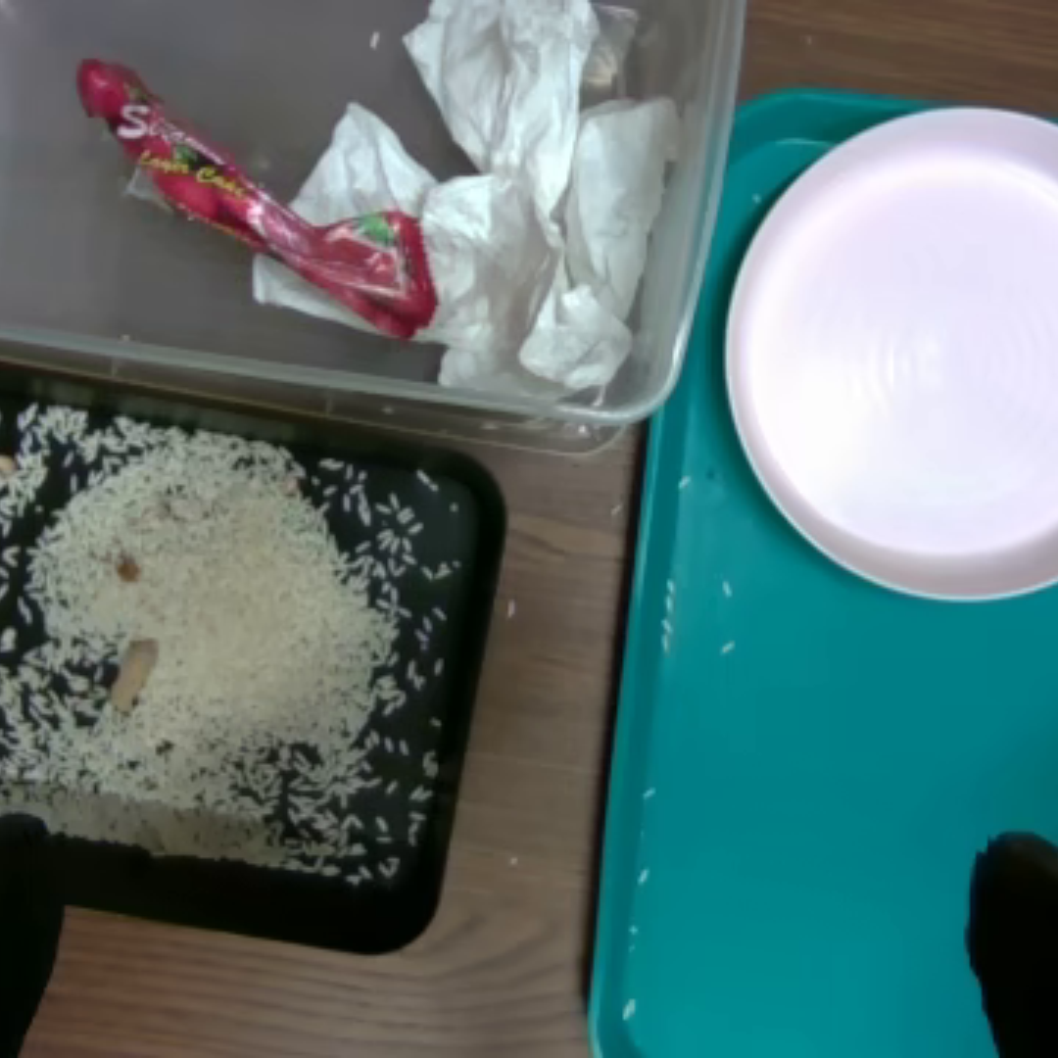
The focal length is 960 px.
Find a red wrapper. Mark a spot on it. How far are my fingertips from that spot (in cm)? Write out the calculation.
Where the fingertips would meet: at (511, 870), depth ~ 9.5 cm
Red wrapper: at (357, 254), depth ~ 34.2 cm
Ahead = object depth - fingertip depth = 34.2 - 9.5 = 24.7 cm
Right of the fingertips ~ -5.8 cm
Down from the fingertips ~ -13.3 cm
Total distance = sqrt(ahead**2 + right**2 + down**2) = sqrt(24.7**2 + (-5.8)**2 + (-13.3)**2) = 28.6 cm
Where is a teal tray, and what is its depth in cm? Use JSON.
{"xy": [841, 747], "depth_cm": 38.5}
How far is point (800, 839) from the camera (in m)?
0.386
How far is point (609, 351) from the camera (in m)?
0.328
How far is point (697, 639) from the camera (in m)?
0.383
